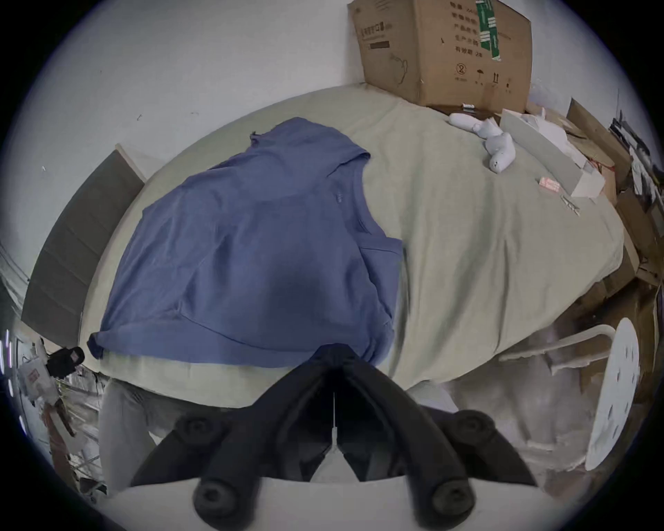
### Note to self: check how much farther the surface at (x=312, y=320) is from the camera than the surface at (x=380, y=432). Answer in inches.
5

### What's the distance from my viewpoint to the surface at (x=374, y=114)? Answer in inches.
16

### i need the depth for the surface at (x=333, y=293)
Answer in inches.
7

### Report the depth value at the surface at (x=311, y=243). Answer in inches.
8

